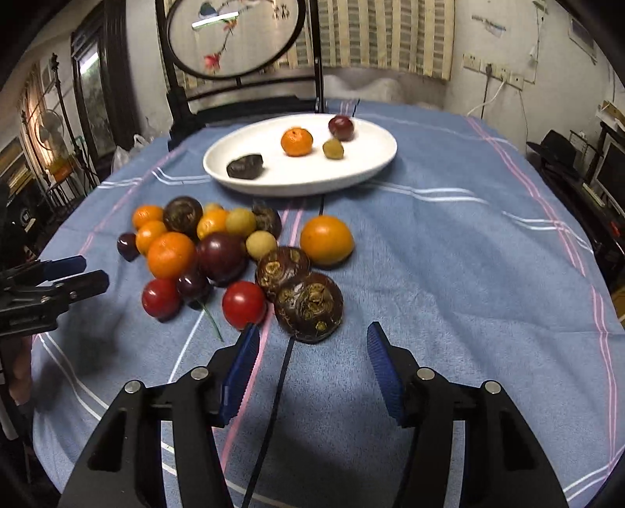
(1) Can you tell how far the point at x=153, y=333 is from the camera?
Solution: 15.1 centimeters
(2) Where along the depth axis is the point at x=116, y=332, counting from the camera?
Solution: 15.0 centimeters
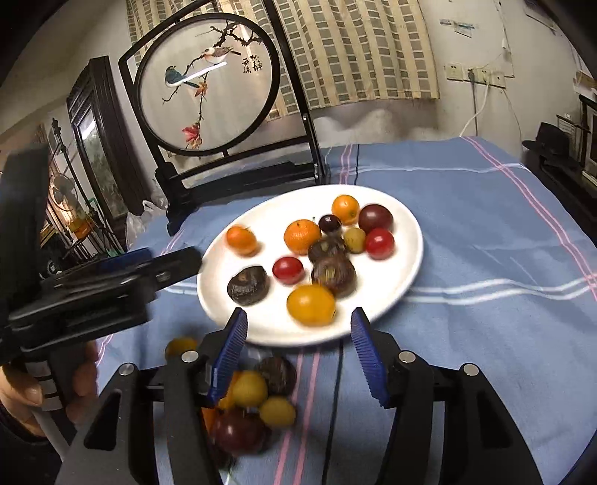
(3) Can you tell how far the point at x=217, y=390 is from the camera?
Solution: 6.4 centimeters
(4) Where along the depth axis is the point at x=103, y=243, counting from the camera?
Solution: 172.5 centimeters
